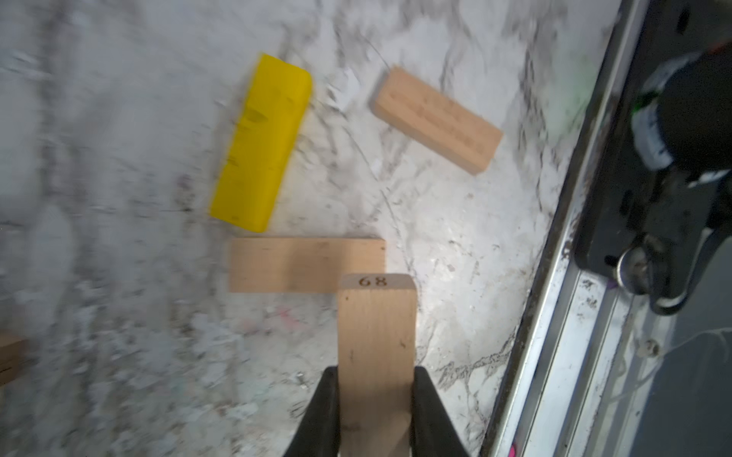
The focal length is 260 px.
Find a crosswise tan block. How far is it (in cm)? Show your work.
Position in the image: (300, 264)
Endpoints: (229, 264), (384, 265)
Size in pixels = sqrt((384 - 229)^2 + (265 - 264)^2) = 155 px
Actual size ≈ 8.9 cm
Depth = focal length * actual size / size in pixels = 260 * 8.9 / 155 = 14.9 cm
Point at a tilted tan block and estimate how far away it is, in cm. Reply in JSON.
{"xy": [435, 119], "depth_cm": 15.1}
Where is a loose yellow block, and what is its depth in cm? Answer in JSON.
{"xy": [261, 146], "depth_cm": 14.4}
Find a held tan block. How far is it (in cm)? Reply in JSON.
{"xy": [376, 332], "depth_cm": 7.7}
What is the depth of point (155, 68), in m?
0.153
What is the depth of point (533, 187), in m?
0.171
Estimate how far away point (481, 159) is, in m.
0.154
